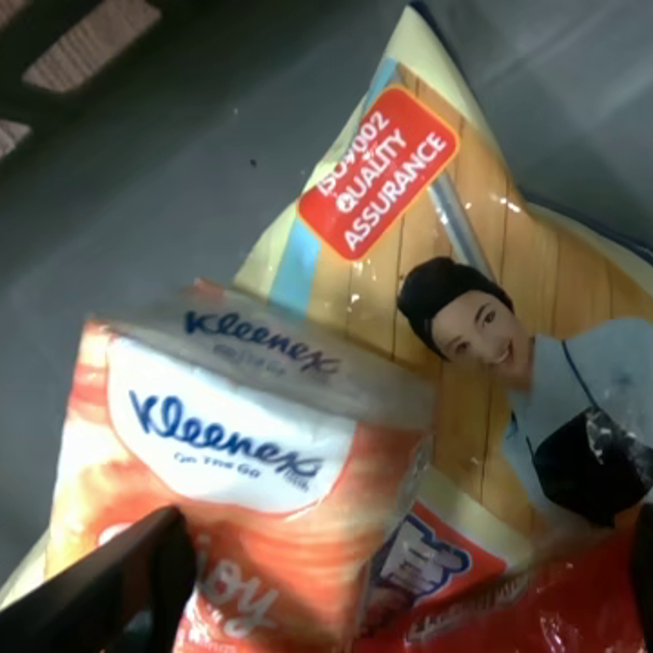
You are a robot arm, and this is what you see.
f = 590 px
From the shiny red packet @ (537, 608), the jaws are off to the left as seen in the photo.
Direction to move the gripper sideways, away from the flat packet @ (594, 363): left.
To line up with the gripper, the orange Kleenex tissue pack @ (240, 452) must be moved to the right in this image.
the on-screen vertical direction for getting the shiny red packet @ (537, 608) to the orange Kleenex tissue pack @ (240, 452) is up
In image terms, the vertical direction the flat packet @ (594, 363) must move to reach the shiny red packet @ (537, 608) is down.
